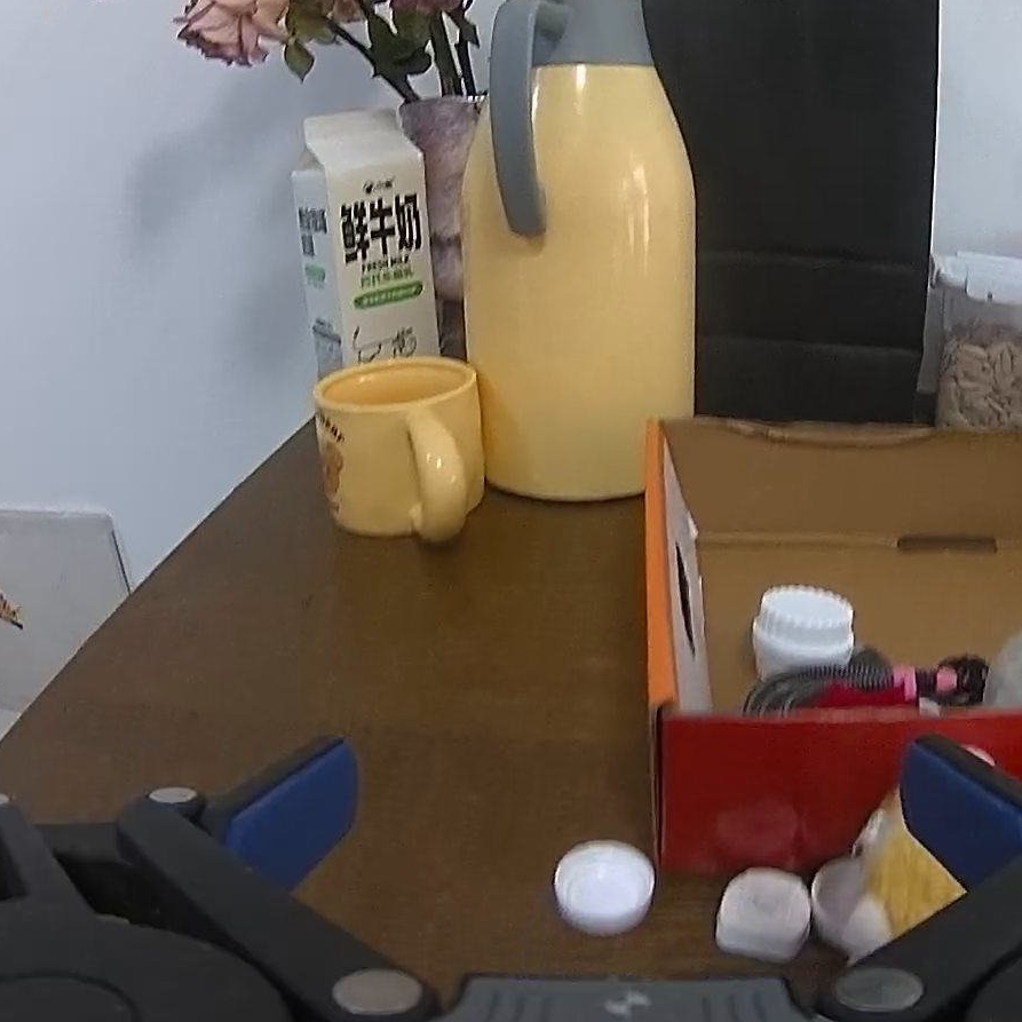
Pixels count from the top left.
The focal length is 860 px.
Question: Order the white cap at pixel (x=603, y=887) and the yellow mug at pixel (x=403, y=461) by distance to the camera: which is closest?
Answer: white cap

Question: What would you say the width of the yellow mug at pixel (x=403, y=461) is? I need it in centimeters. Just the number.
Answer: 9.3

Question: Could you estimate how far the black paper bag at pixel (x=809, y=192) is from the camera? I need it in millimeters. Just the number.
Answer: 547

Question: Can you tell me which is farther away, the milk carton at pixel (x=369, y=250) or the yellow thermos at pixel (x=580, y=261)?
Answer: milk carton

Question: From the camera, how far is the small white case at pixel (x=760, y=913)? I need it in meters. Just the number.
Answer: 0.231

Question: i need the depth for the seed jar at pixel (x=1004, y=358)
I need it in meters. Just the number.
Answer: 0.563

